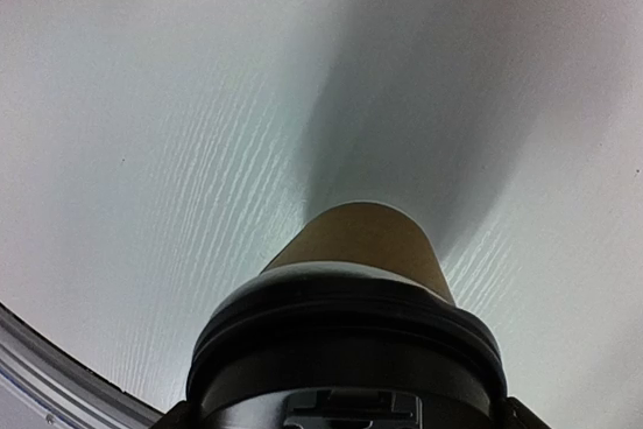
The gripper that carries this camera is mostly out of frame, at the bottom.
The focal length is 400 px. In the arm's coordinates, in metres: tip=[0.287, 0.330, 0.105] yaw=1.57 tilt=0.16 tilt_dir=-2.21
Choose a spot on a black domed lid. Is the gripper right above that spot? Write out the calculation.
Black domed lid: pixel (347, 388)
Where the gripper would land: (347, 425)
Gap right in the image ≈ 0.002 m
Gap up in the image ≈ 0.027 m
Image right, in the arm's axes = (cos(yaw), sin(yaw)) = (cos(1.57), sin(1.57)) = (0.001, 1.000)
Image up, in the arm's axes = (-sin(yaw), cos(yaw)) = (-1.000, 0.001)
Move = gap right · image right + gap up · image up = 0.002 · (0.001, 1.000) + 0.027 · (-1.000, 0.001) = (-0.027, 0.002) m
Goal = tip + move = (0.287, 0.330) + (-0.027, 0.002) = (0.260, 0.332) m
Distance to move = √((-0.027)² + 0.002²) = 0.027 m
Lined up (within 0.02 m)? 0.027 ≥ 0.02, so no
